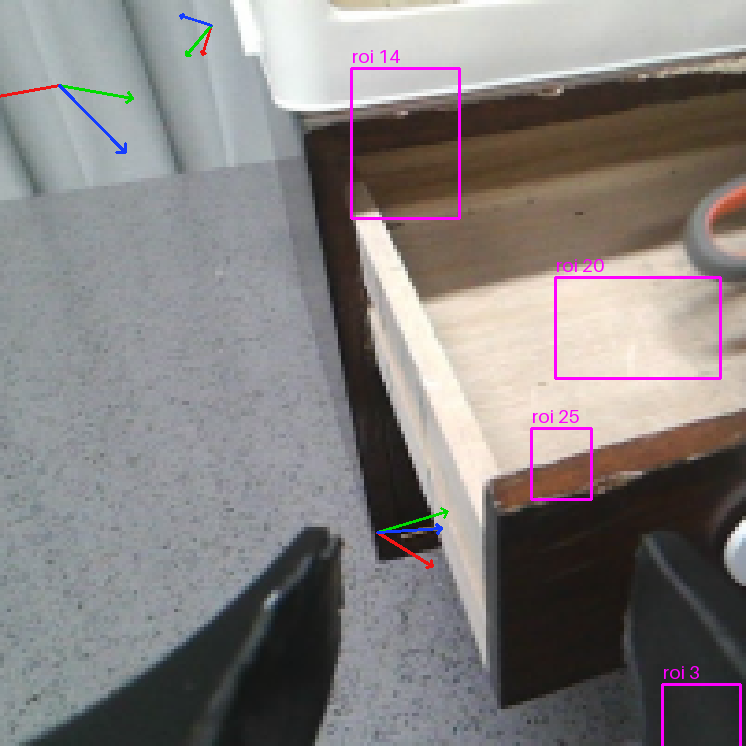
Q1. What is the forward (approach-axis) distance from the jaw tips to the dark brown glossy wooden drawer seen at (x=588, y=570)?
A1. 1.9 inches in the pointing direction.

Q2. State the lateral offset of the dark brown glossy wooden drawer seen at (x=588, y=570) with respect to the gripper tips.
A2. Probably 0.9 inches to the right.

